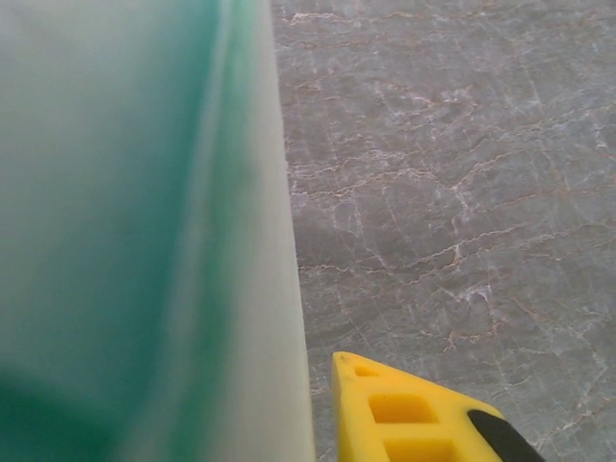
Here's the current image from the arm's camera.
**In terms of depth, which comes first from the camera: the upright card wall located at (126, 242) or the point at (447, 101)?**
The upright card wall located at (126, 242) is closest.

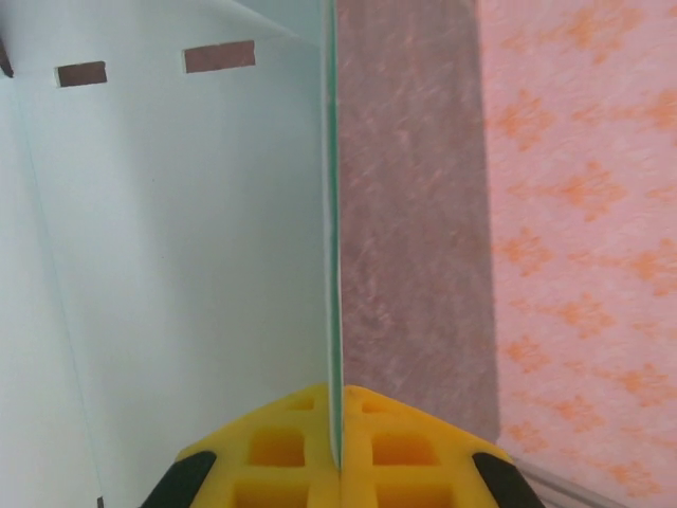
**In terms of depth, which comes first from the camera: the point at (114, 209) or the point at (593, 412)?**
The point at (114, 209) is closest.

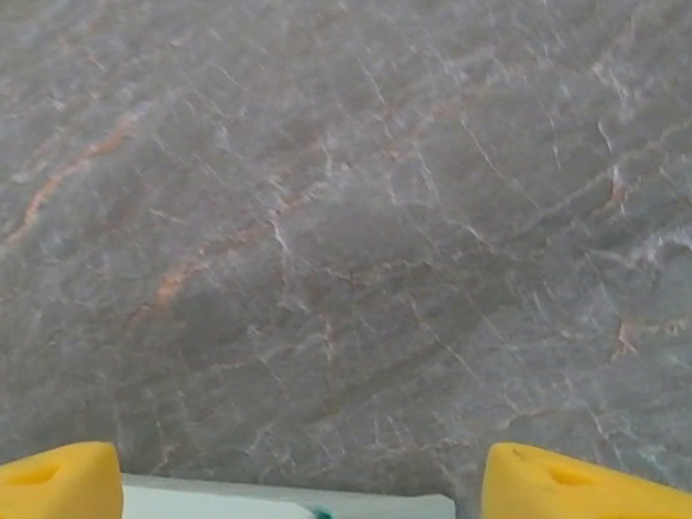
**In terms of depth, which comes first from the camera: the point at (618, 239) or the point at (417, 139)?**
The point at (618, 239) is closest.

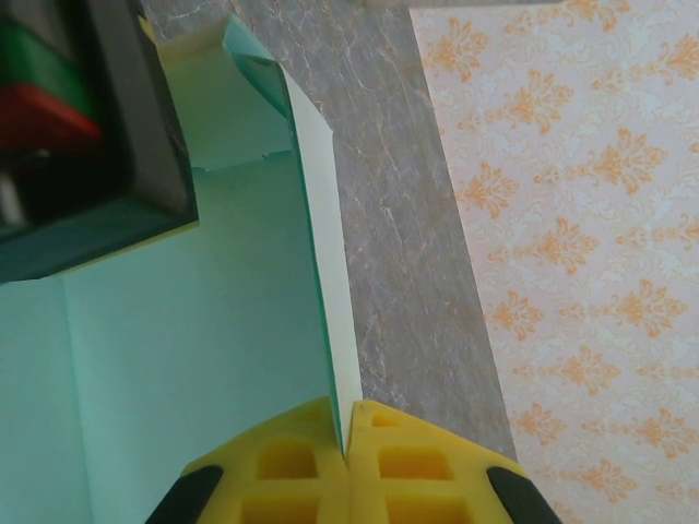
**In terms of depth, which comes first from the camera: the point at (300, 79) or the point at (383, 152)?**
The point at (300, 79) is closest.

